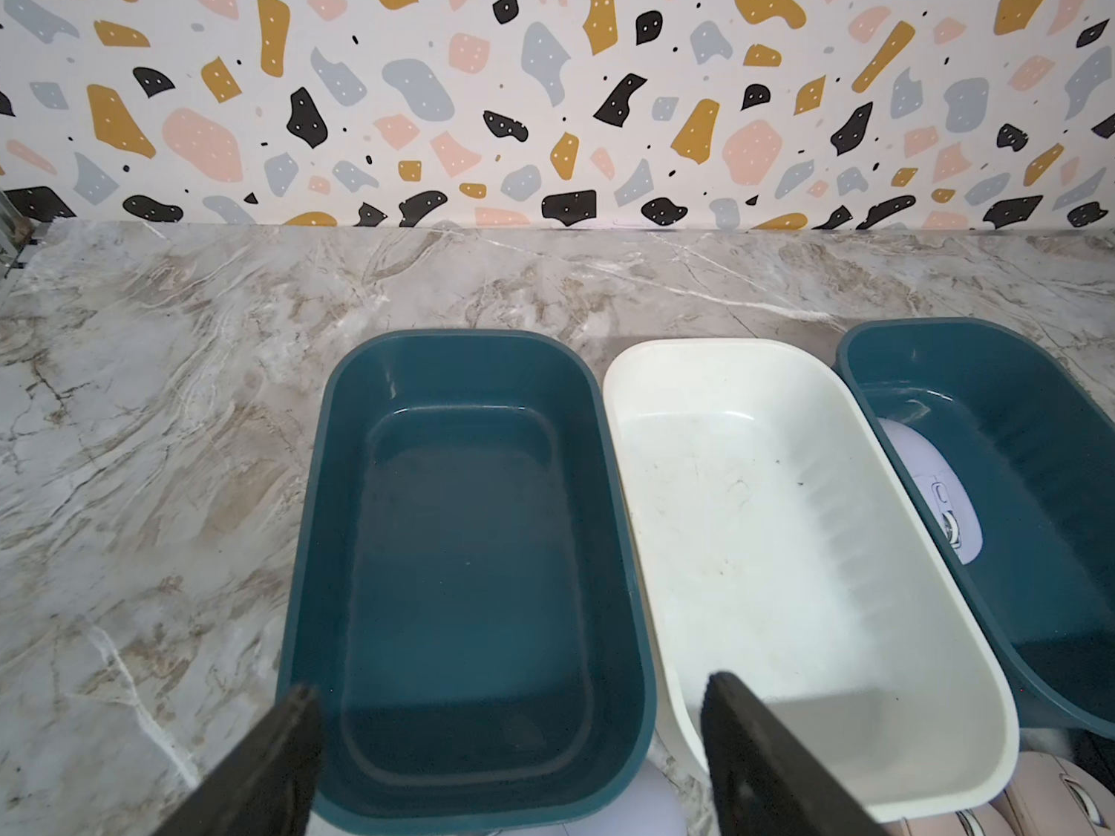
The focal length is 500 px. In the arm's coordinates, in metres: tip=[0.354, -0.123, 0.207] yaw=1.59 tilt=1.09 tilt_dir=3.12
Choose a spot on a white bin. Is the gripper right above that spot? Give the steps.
White bin: pixel (801, 592)
Spot straight below the gripper: (473, 768)
Error right in the picture: about 0.202 m
Error up in the picture: about 0.088 m
Picture right, in the arm's axes = (cos(yaw), sin(yaw)) = (cos(1.59), sin(1.59)) = (-0.019, 1.000)
Picture up, in the arm's axes = (-sin(yaw), cos(yaw)) = (-1.000, -0.019)
Move = error right * picture right + error up * picture up = 0.202 * (-0.019, 1.000) + 0.088 * (-1.000, -0.019) = (-0.092, 0.200) m
Goal = tip + move = (0.354, -0.123) + (-0.092, 0.200) = (0.262, 0.077) m
Length of the move = sqrt((-0.092)^2 + 0.200^2) = 0.220 m
Lined up (within 0.02 m)? 0.220 >= 0.02, so no
